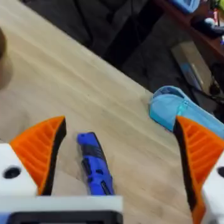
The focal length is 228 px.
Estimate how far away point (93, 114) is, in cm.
57.2
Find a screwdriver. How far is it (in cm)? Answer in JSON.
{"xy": [94, 165], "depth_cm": 48.4}
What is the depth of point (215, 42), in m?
1.113
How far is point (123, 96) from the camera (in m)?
0.631
